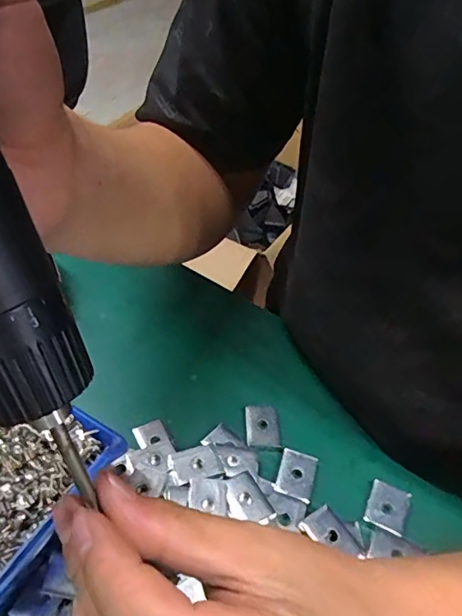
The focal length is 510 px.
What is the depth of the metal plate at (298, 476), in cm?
29.4
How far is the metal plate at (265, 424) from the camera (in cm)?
31.5
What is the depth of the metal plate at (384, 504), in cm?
28.1
